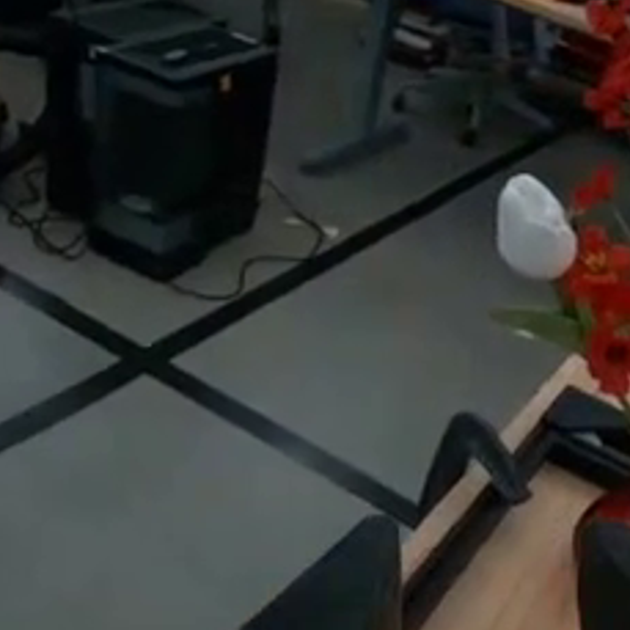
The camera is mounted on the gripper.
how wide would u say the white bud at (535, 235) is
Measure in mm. Roughly 42 mm.
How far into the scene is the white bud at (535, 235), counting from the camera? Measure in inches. Roughly 14.8 in.
